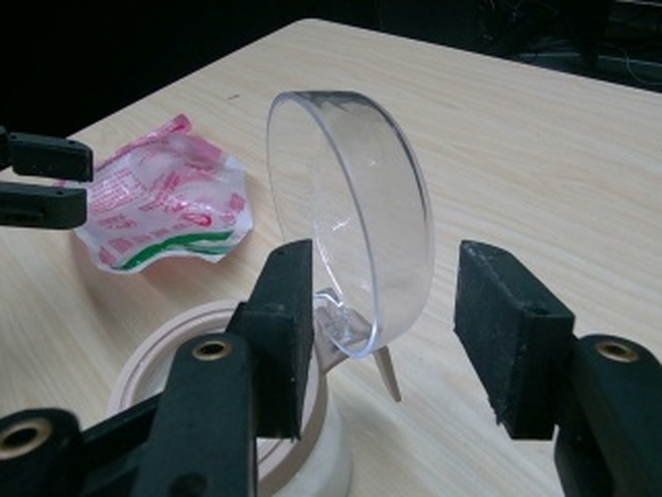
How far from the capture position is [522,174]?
1.163 feet

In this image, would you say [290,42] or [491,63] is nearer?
[491,63]

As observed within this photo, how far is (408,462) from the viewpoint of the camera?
222 mm

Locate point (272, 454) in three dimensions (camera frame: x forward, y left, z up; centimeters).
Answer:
(14.7, 1.9, -6.7)

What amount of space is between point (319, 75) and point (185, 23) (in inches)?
23.99

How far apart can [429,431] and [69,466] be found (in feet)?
0.67

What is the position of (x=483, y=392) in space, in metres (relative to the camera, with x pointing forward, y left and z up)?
(0.240, -0.082, -0.078)

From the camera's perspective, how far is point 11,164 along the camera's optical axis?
10.07 inches

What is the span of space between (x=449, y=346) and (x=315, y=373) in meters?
0.12

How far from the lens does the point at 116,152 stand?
44.1 cm

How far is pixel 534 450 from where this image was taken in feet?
0.71

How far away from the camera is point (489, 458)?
217 millimetres

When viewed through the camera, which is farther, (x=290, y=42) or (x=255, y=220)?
(x=290, y=42)

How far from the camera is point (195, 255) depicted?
0.29 meters

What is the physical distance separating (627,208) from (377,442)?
0.795 feet

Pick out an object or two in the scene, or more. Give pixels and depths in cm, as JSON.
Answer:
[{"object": "bag", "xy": [166, 203], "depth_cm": 35.2}]

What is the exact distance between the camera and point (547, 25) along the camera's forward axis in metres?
1.71

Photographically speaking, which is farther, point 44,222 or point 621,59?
point 621,59
